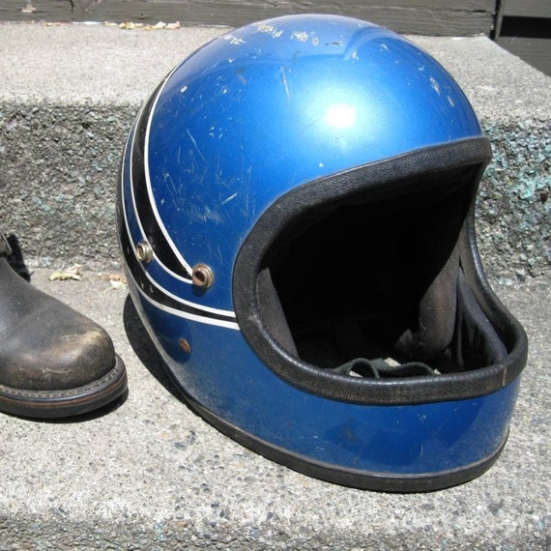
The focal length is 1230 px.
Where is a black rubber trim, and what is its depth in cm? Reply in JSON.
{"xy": [349, 474], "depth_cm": 73.8}
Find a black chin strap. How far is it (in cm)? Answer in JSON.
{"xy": [383, 368], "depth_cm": 83.7}
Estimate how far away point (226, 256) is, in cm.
72.2
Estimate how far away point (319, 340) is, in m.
0.904
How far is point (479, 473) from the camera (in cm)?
75.6
